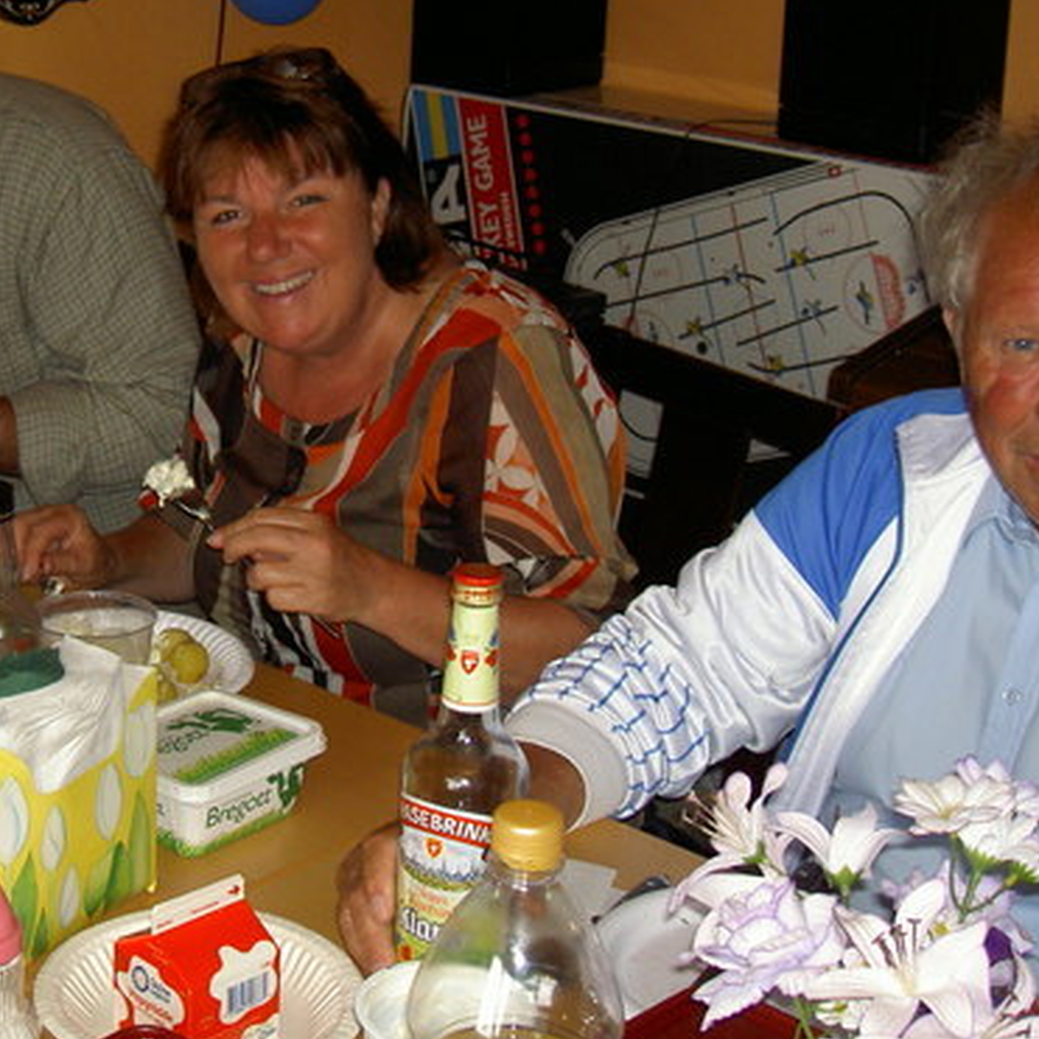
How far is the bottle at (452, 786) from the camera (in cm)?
133.0
